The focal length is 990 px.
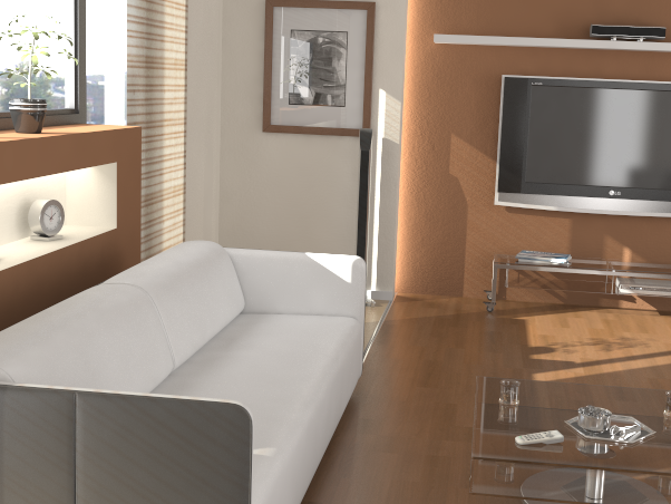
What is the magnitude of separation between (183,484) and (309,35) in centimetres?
452

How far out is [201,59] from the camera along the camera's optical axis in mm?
6246

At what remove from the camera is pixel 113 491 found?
2.57m

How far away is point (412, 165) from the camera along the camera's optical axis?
6.85 meters

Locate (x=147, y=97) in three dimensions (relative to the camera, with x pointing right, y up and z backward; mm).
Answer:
(-995, 820, -5286)

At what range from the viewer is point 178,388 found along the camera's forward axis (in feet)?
11.6

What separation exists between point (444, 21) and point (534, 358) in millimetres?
2507

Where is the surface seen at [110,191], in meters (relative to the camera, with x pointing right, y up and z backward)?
(-1.06, 0.29, -4.73)

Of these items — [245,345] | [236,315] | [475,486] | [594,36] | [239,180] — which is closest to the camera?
[475,486]

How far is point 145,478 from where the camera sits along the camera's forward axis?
255 cm

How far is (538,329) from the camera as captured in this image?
6.08 meters

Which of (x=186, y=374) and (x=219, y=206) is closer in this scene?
(x=186, y=374)

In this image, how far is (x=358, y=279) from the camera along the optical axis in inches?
182

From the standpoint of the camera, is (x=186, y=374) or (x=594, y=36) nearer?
(x=186, y=374)

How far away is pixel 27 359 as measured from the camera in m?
2.75

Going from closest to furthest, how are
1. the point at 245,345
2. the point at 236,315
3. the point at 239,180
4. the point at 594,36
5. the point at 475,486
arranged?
the point at 475,486, the point at 245,345, the point at 236,315, the point at 594,36, the point at 239,180

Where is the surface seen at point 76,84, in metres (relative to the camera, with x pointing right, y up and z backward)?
(-1.29, 0.83, -4.97)

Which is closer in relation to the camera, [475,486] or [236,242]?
[475,486]

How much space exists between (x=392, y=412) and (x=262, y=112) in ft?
9.49

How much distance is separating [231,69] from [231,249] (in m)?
2.34

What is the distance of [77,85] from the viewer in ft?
16.3

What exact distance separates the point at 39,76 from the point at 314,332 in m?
1.76

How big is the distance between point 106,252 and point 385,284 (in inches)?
100
